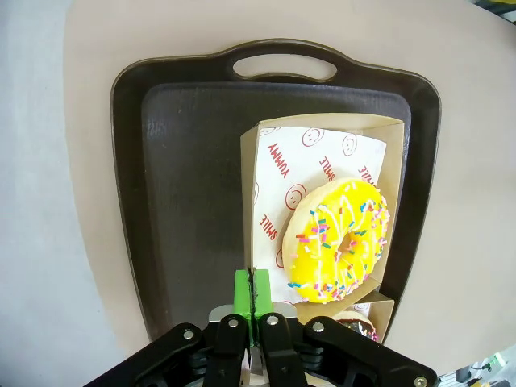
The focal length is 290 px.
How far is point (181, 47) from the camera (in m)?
0.223
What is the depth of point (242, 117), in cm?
24.4
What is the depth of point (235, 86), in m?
0.235
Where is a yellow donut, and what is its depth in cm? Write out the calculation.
Pixel: (339, 242)
Edges: (303, 302), (364, 180)
Span in the image = sqrt((364 - 303)^2 + (302 - 180)^2) = 136 px
Actual span: about 8.4 cm
Depth = focal length * actual span / span in the image = 290 * 8.4 / 136 = 17.9 cm
